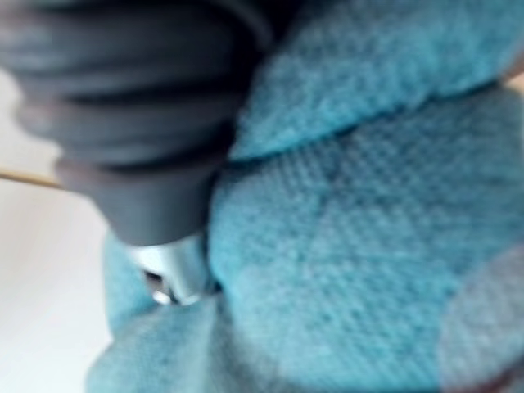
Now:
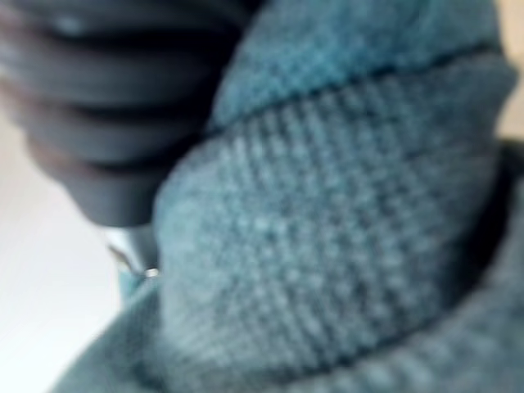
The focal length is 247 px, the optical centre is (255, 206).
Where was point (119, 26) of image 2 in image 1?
on the gripper
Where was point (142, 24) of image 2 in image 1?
on the gripper
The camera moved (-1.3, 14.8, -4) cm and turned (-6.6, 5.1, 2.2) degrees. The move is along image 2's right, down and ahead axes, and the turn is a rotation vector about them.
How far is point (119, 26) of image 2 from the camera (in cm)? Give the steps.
Match in image 1: it moves with the camera, so can't triangulate
Depth ≈ 3.9 cm
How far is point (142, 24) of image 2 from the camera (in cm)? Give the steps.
Match in image 1: it moves with the camera, so can't triangulate
Depth ≈ 3.9 cm
